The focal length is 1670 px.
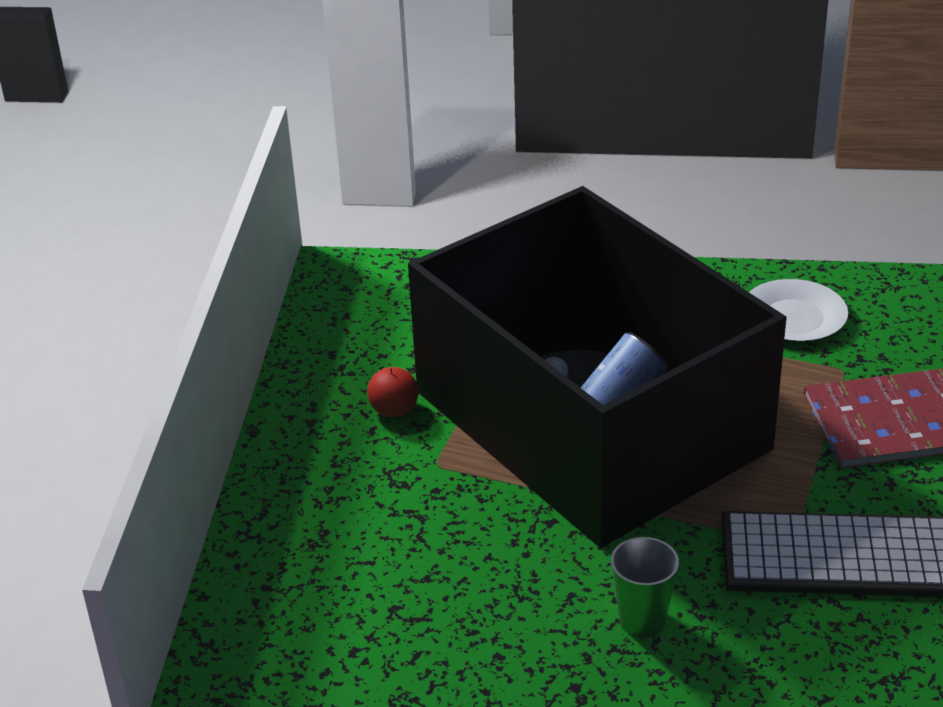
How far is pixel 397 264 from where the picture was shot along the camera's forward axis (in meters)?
2.60

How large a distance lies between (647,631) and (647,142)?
240.4 centimetres

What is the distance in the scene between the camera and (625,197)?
4.07 m

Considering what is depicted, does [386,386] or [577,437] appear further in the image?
[386,386]

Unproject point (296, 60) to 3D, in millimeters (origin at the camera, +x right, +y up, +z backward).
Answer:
(-491, 824, -4695)

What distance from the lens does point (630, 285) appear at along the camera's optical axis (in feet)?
7.66

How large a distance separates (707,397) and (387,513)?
437 millimetres

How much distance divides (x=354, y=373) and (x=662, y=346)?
43.9cm

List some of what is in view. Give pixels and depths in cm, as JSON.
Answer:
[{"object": "can", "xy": [625, 369], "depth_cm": 221.5}, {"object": "keyboard", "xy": [833, 553], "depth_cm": 204.5}]

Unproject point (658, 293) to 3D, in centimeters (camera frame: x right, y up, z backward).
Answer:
(25.6, 8.2, -228.4)

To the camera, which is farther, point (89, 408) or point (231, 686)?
point (89, 408)

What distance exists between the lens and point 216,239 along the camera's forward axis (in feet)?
13.08

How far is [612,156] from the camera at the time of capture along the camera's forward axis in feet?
13.85

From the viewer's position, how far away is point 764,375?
212.6cm

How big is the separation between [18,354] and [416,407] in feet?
5.30

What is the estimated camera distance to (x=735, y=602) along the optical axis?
2011 mm

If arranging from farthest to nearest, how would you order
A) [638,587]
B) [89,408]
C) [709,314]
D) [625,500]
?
[89,408]
[709,314]
[625,500]
[638,587]

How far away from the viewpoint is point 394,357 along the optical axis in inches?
95.14
